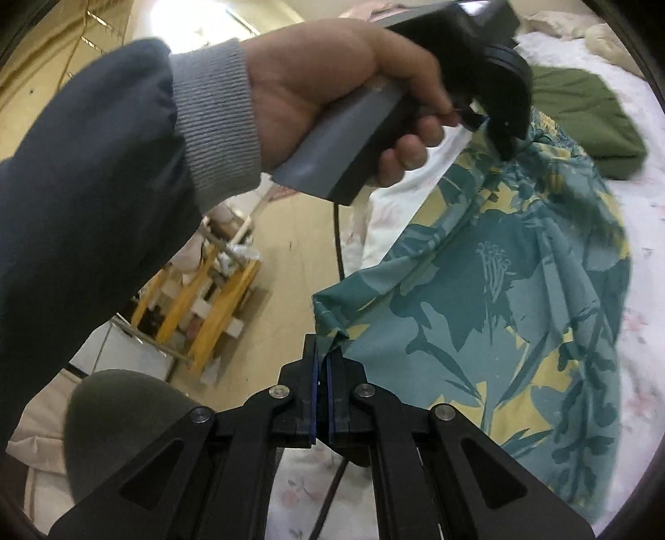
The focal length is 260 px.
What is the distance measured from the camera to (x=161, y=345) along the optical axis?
1259 millimetres

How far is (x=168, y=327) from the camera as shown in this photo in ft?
4.298

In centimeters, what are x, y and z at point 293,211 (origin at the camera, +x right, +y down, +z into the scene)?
(-22.0, -52.1, 198.6)

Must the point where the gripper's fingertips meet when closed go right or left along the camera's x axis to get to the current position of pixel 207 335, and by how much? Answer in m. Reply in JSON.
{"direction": "left", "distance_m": 0.639}

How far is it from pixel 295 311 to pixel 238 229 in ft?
3.990

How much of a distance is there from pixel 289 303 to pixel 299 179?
3.962 feet

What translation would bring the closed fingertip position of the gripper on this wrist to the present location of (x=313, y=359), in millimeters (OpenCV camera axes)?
(-4, -4, -31)

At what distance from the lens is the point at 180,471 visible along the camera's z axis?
1.68 inches

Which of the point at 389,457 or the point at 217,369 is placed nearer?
the point at 389,457

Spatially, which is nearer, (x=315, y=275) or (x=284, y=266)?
(x=315, y=275)

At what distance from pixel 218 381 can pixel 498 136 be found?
5.136 feet

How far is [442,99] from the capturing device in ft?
0.328

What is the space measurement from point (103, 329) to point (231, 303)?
1147 millimetres

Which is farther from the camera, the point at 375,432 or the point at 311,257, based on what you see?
the point at 311,257

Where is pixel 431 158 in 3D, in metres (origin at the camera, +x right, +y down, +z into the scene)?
(0.190, -0.204, 0.377)

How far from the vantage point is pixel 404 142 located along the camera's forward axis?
132mm

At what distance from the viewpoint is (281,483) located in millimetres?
220

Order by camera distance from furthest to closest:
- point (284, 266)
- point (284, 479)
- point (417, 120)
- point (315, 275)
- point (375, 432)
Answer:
point (284, 266), point (315, 275), point (284, 479), point (417, 120), point (375, 432)

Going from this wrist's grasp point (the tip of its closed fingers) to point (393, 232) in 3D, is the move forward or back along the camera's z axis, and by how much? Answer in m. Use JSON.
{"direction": "forward", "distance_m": 0.208}

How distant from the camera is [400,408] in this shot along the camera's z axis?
6.9cm

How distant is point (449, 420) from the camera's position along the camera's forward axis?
6.1 cm

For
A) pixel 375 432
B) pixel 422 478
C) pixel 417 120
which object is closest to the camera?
pixel 422 478

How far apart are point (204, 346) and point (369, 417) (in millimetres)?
1406

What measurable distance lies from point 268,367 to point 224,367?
38.2cm

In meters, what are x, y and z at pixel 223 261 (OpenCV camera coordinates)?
(-0.601, -0.094, 1.506)

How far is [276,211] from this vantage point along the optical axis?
222.2cm

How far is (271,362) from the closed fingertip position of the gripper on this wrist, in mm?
1125
